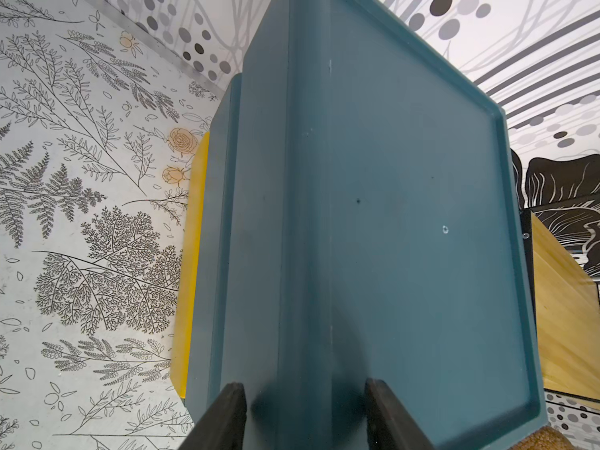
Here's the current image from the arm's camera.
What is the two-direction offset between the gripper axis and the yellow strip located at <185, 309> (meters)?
Left: 0.093 meters, then down: 0.058 meters.
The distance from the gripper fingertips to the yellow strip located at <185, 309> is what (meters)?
Around 0.154 meters.
